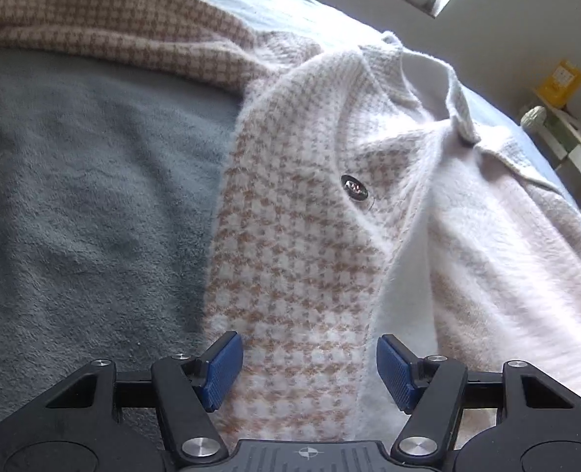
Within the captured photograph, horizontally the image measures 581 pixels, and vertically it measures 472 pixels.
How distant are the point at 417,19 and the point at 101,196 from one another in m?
1.71

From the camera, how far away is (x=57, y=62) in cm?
24.8

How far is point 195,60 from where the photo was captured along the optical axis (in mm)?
302

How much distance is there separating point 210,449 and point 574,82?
213.5cm

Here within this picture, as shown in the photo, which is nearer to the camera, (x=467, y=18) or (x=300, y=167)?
(x=300, y=167)

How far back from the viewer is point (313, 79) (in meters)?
0.33

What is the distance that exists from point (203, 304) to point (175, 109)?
168 millimetres

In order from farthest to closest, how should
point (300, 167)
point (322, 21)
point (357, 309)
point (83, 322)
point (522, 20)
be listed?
point (522, 20) > point (322, 21) > point (300, 167) > point (357, 309) > point (83, 322)

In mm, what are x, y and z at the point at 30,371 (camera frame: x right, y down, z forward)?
(-117, 58, 125)

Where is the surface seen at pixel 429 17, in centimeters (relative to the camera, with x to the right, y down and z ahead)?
(62.6, -102.9, 140.1)

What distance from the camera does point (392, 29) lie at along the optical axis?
1.45 meters

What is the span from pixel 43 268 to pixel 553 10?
2157 millimetres

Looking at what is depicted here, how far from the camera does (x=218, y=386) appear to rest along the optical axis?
0.10 m

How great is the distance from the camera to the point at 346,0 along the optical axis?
1346mm

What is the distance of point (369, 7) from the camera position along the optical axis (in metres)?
1.37

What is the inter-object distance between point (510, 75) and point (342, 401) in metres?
1.99

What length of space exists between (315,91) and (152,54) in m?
0.15

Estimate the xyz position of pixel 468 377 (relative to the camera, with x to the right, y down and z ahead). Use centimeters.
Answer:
(5.1, 4.1, 9.1)

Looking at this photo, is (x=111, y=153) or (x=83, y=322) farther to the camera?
(x=111, y=153)

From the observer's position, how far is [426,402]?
0.08 meters

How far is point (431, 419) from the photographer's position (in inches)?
2.72

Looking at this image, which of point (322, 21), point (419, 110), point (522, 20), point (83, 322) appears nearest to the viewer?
point (83, 322)
